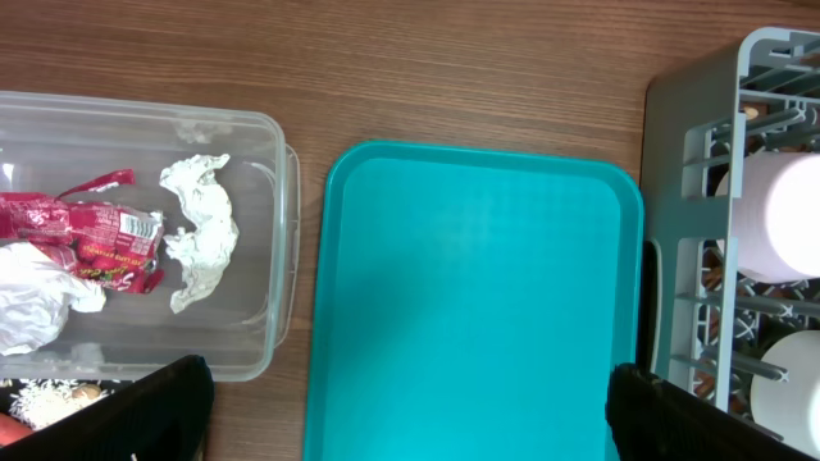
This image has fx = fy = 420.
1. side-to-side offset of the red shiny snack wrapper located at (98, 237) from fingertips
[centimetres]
I'd say 26.5 cm left.
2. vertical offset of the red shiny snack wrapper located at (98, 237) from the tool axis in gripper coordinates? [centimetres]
It's 8.5 cm down in the gripper's frame.
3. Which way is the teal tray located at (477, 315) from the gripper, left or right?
Hmm, right.
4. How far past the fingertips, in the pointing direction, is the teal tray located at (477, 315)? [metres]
The teal tray located at (477, 315): 0.252 m.
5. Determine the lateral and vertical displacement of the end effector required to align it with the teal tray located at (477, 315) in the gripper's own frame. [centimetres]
Move the gripper 6.3 cm right and 17.5 cm down.
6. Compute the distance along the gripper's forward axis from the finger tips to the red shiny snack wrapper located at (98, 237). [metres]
Close to 0.238 m.
